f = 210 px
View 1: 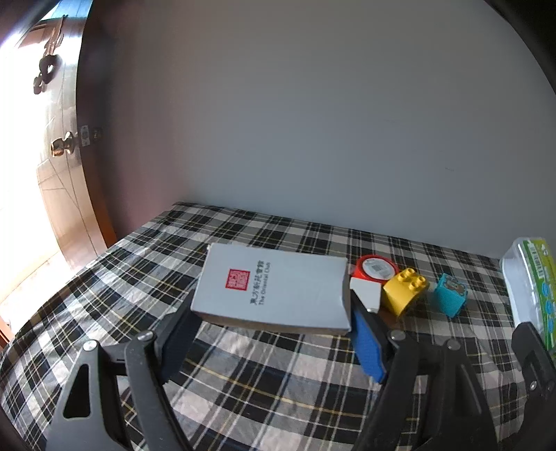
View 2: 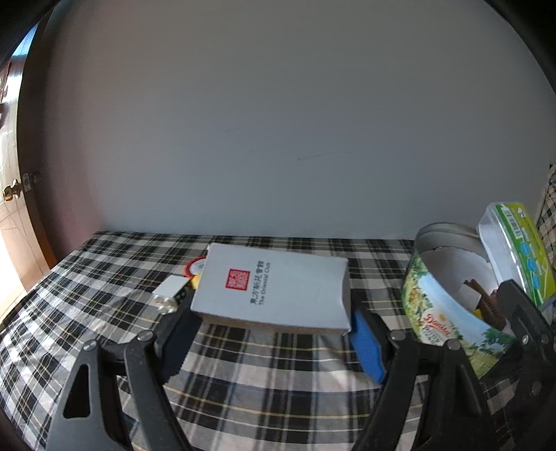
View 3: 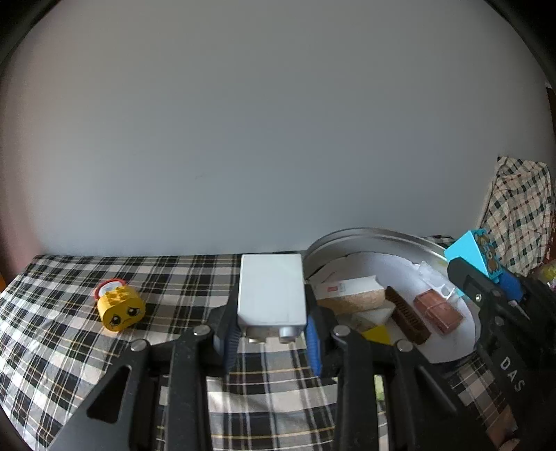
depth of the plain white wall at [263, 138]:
322 mm
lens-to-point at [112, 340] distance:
190 mm
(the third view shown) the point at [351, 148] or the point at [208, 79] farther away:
the point at [351, 148]
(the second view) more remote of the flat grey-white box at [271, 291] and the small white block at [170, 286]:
the small white block
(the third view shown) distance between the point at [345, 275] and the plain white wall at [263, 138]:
258 mm
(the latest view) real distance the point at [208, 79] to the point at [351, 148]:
273 mm
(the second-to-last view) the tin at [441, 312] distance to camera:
141 mm
